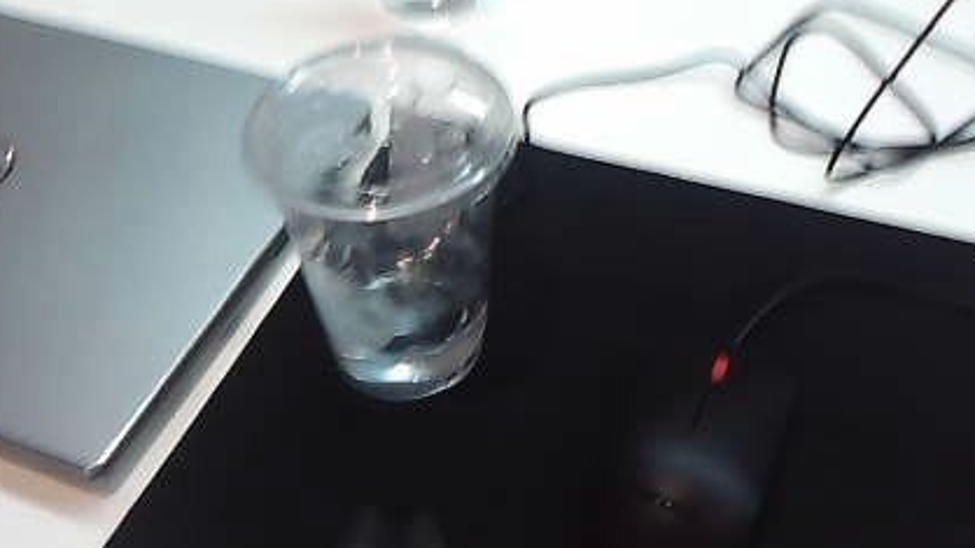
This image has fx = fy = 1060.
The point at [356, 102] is 12 centimetres above the table.
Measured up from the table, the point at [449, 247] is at 9 centimetres.
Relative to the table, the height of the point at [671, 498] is 3 centimetres.
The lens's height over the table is 37 centimetres.
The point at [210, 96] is 2 centimetres above the table.
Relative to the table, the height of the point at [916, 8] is 0 centimetres.
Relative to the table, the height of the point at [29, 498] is 0 centimetres.
